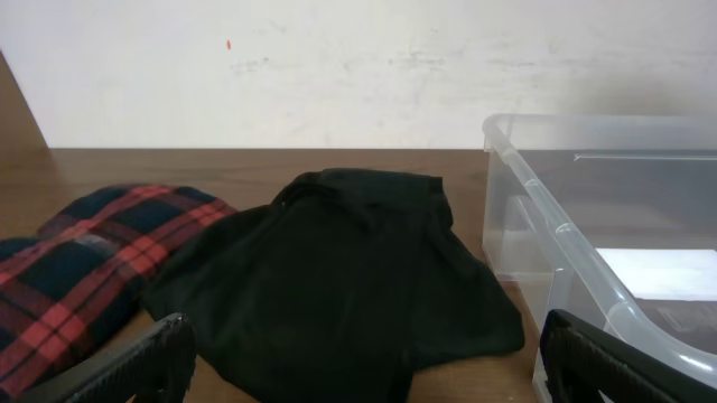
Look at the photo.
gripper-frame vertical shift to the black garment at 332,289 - 108 millimeters down
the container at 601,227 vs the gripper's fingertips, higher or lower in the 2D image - higher
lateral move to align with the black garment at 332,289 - 21 millimeters to the left
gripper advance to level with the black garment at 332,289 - 148 millimeters
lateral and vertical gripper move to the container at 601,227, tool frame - 262 millimeters to the right, then 126 millimeters down
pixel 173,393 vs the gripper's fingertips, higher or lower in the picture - lower
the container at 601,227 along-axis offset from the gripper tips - 272 millimeters
